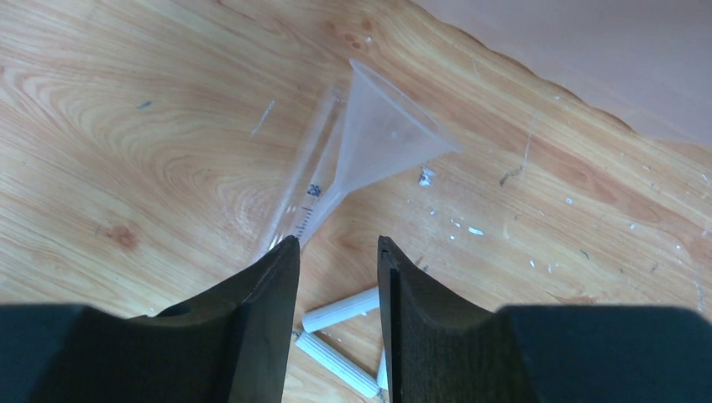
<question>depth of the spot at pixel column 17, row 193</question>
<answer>19.9 cm</answer>
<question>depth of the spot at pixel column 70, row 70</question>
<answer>19.0 cm</answer>
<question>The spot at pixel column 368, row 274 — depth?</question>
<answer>20.5 cm</answer>
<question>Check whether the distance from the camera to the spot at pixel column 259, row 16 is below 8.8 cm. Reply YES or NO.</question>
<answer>NO</answer>
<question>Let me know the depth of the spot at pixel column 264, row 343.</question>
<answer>8.9 cm</answer>
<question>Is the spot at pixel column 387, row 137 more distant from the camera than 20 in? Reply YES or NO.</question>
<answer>NO</answer>
